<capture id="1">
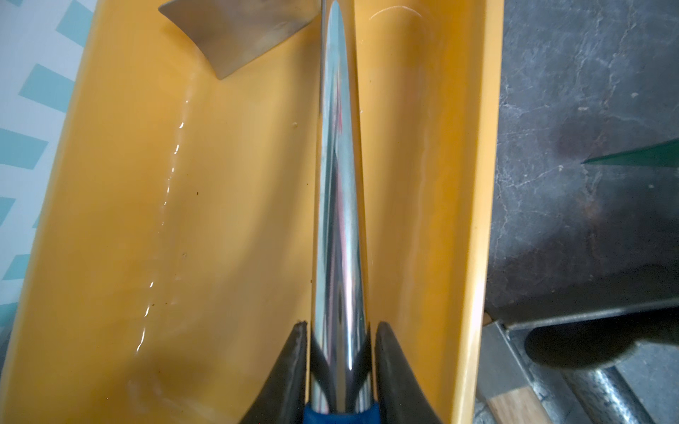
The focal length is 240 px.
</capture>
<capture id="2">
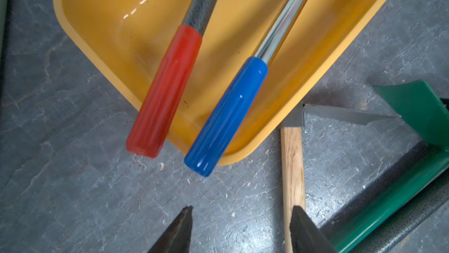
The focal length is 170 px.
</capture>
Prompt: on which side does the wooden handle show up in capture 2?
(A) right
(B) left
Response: (A) right

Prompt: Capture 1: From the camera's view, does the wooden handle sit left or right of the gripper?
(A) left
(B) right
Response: (B) right

